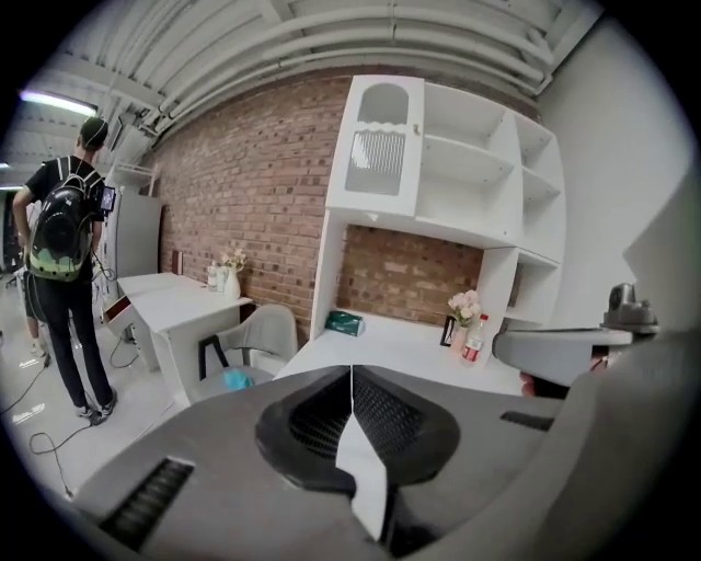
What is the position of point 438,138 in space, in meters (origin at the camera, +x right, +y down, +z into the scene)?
(0.320, -0.518, 0.451)

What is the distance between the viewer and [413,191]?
0.486m

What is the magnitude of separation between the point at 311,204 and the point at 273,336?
0.794m

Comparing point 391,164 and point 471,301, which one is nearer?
point 391,164

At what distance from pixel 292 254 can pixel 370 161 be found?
0.671m

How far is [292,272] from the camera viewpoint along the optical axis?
97.4cm

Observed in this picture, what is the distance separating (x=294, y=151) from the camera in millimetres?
863

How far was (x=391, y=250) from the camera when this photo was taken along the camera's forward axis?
849 millimetres

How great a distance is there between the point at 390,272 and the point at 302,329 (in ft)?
2.107

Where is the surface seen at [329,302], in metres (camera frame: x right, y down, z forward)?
(-0.104, 0.108, 0.782)

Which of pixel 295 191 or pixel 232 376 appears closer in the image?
pixel 232 376

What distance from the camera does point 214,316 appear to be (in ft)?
2.449

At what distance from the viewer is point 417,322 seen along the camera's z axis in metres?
0.870

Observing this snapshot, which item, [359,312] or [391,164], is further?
[359,312]

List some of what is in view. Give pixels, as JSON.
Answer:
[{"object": "backpack", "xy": [64, 236]}]

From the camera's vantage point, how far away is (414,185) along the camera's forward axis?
1.584 ft

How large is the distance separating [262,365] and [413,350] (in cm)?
96.6

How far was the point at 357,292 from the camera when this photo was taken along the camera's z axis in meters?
0.914
